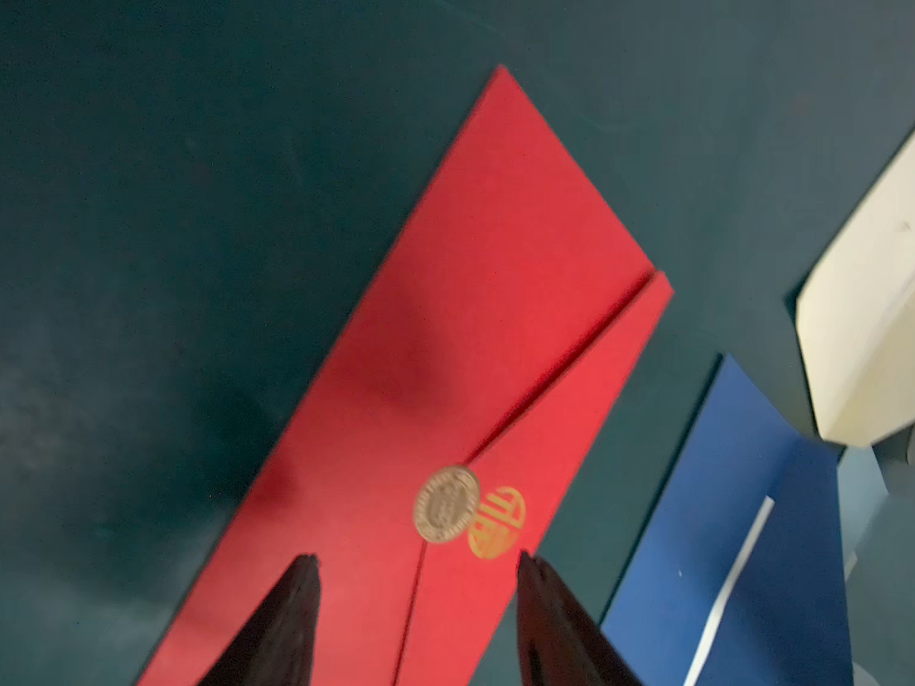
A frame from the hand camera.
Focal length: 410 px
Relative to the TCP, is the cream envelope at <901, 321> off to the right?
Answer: yes
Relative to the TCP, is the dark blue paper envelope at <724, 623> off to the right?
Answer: yes
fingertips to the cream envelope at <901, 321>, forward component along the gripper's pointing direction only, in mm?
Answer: About 196 mm, forward only.
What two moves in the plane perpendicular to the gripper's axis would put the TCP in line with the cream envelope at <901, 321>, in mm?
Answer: The alignment correction needed for the cream envelope at <901, 321> in the gripper's frame is 333 mm right and 23 mm down.
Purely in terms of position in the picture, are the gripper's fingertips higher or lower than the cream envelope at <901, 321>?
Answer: The gripper's fingertips are lower in the picture.
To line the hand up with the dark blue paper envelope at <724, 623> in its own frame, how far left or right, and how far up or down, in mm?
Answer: Move the gripper 177 mm right and 153 mm down.
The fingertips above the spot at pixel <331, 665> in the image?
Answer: Yes.
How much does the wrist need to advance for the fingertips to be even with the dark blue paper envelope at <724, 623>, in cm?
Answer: Approximately 8.1 cm.
